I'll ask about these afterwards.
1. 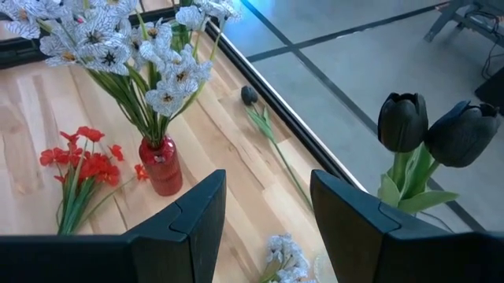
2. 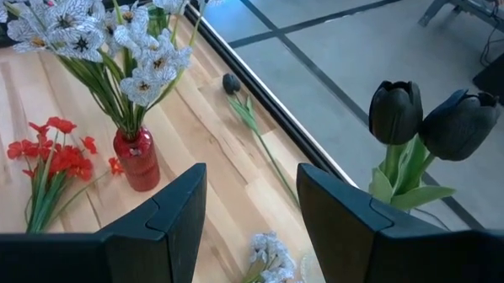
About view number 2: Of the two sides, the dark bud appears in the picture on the right.
